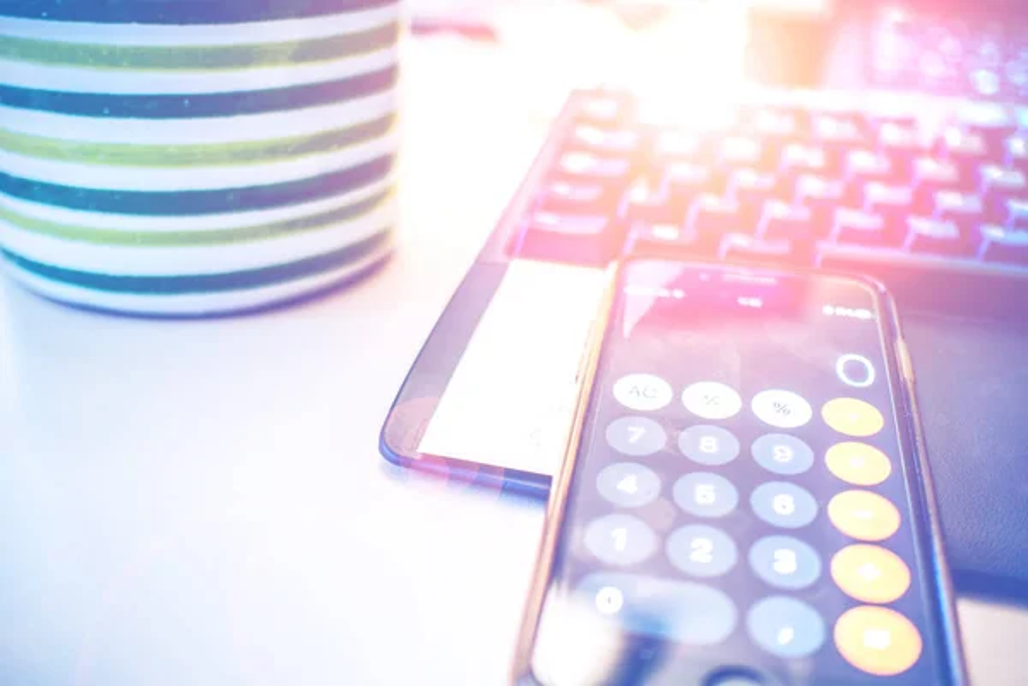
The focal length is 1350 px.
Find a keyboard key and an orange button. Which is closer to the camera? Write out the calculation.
Keyboard key: at (754, 249), depth: about 29.0 cm
Orange button: at (878, 640), depth: about 20.4 cm
Compare the depths: 20.4 < 29.0
Closer to the camera: orange button
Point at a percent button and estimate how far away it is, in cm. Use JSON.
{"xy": [782, 409], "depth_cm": 24.0}
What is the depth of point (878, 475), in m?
0.227
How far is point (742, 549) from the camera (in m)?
0.216
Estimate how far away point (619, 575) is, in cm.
21.1
